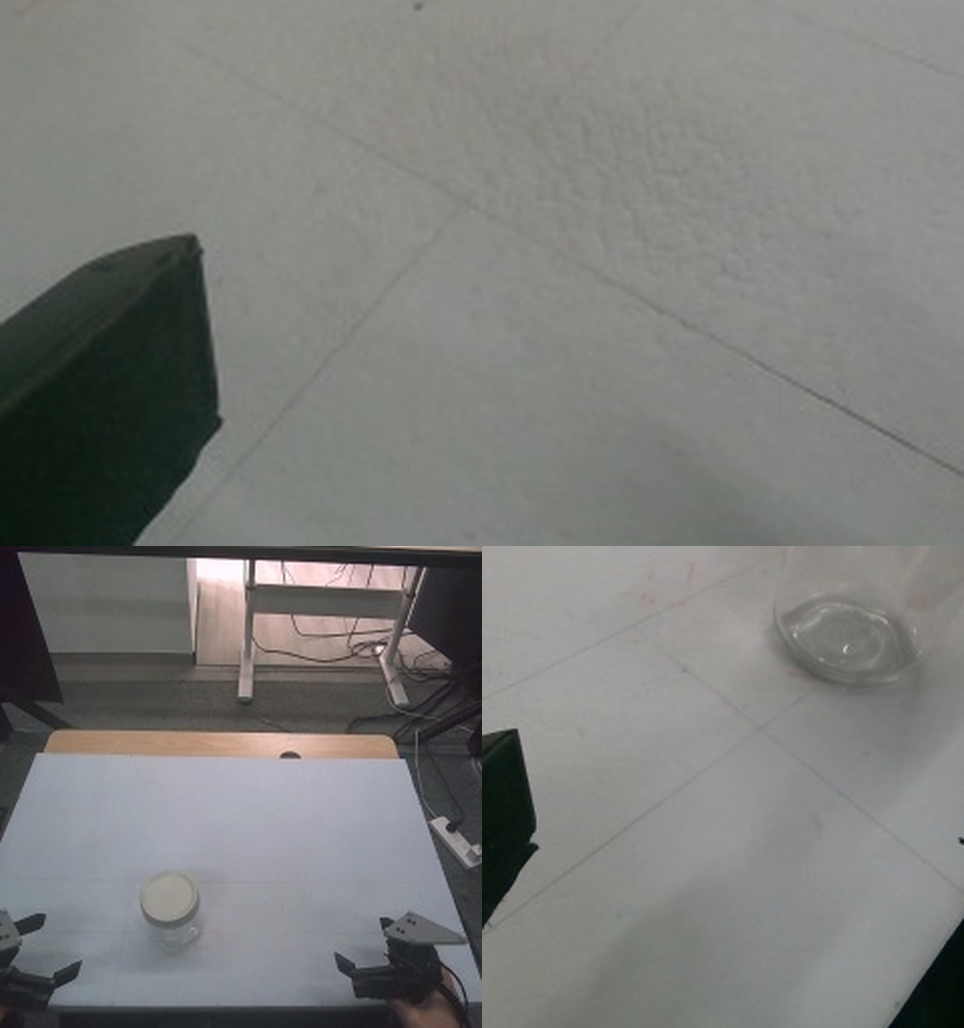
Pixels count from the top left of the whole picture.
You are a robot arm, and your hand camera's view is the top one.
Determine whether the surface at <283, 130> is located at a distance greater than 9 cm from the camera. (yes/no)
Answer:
yes
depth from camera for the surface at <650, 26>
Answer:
19.7 cm
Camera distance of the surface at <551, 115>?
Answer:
18.6 cm
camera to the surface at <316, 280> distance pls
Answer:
17.0 cm
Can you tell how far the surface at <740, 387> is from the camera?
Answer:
14.8 cm
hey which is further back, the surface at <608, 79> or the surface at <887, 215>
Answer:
the surface at <608, 79>
